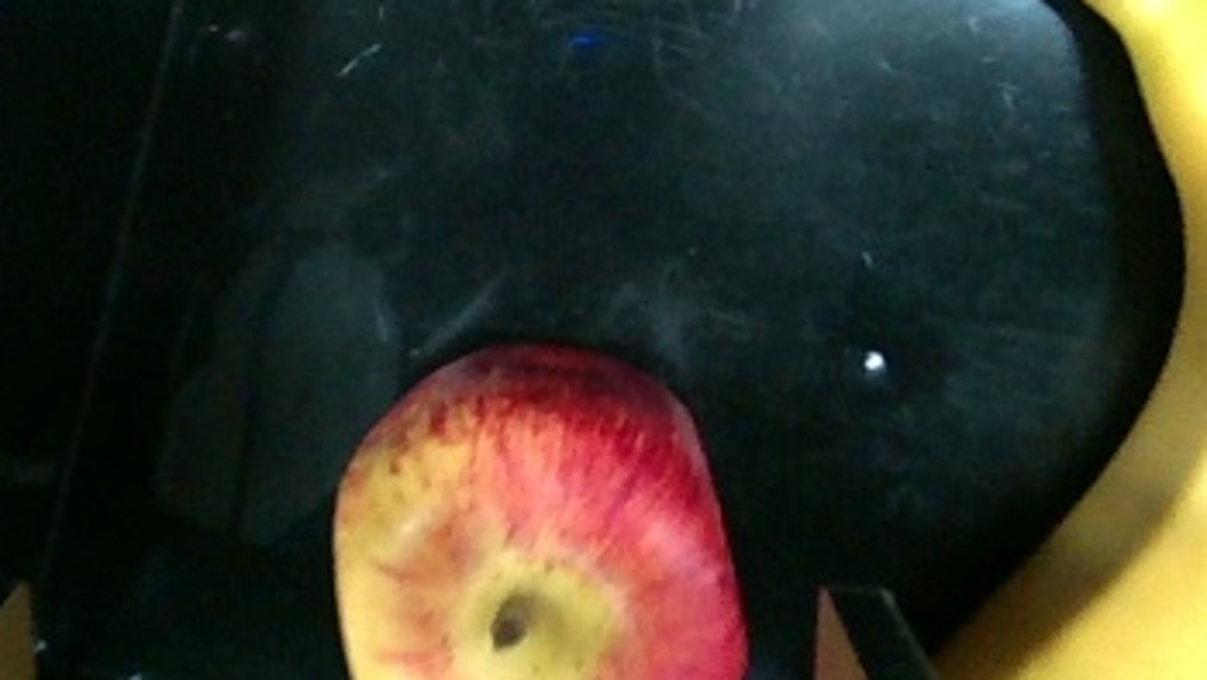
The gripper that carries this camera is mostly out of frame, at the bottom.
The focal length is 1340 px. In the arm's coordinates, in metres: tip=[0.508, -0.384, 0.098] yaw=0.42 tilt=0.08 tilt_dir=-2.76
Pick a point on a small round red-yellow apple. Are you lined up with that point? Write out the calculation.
Small round red-yellow apple: at (543, 623)
Spot straight below the gripper: (463, 559)
Offset right in the image ≈ 0.012 m
Offset up in the image ≈ -0.011 m
Image right, in the arm's axes = (cos(yaw), sin(yaw)) = (cos(0.42), sin(0.42)) = (0.913, 0.408)
Image up, in the arm's axes = (-sin(yaw), cos(yaw)) = (-0.408, 0.913)
Move = offset right · image right + offset up · image up = 0.012 · (0.913, 0.408) + (-0.011) · (-0.408, 0.913) = (0.015, -0.005) m
New position = tip + move = (0.508, -0.384) + (0.015, -0.005) = (0.523, -0.389) m
Distance to move = √(0.015² + (-0.005)²) = 0.016 m
Lined up (within 0.02 m)? 0.016 < 0.02, so yes
